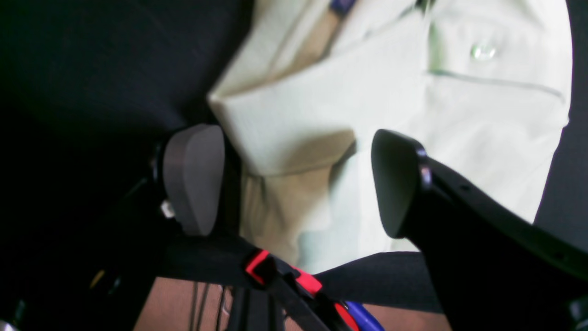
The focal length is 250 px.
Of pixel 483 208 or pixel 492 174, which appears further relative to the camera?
pixel 492 174

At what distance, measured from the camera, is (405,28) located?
0.146 metres

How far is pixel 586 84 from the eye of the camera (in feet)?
0.643

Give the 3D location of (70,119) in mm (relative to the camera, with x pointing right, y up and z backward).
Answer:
(-130, 27, -145)

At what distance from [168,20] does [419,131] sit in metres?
0.169

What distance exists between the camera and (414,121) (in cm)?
16.8

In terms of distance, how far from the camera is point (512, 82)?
0.161 meters

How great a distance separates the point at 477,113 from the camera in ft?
0.544

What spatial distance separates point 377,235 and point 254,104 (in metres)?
0.122

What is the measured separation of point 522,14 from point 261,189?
0.639ft

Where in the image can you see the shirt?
(390, 82)

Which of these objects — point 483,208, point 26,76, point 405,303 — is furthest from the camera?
point 405,303

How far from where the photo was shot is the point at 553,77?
6.27 inches

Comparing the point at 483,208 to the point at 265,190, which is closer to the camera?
the point at 483,208

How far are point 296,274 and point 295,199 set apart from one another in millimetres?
67

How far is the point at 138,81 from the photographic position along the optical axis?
0.480 ft

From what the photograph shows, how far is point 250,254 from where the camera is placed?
18.4 cm

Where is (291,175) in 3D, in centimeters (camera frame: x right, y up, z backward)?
(-0.2, -0.6, -15.6)

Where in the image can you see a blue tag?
[342,5]
